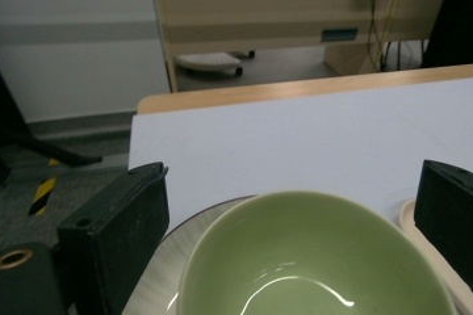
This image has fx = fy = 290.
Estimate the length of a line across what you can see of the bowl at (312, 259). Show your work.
Physical size ≈ 11.7 cm
Edges: (193, 253), (421, 253)
Size in pixels = 421 - 193 = 228 px
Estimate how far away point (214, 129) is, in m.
0.352
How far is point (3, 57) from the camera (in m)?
1.089
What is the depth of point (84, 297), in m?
0.061
